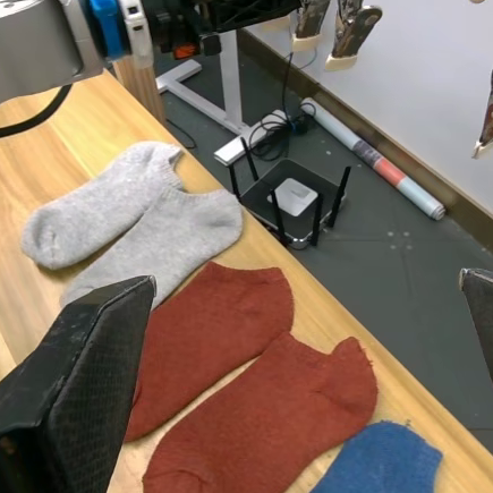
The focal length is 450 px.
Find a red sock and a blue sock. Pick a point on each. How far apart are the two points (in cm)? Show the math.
Red sock: at (231, 457), depth: about 31.9 cm
Blue sock: at (382, 473), depth: about 31.3 cm
Offset in the image plane: about 10.8 cm
Depth offset = 31.9 - 31.3 = 0.6 cm
Straight-line distance = sqrt(offset in the image plane^2 + depth offset^2) = sqrt(10.8^2 + 0.6^2) = 10.8 cm
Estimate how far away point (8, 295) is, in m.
0.390
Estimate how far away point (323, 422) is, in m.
0.335
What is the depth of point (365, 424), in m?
0.331
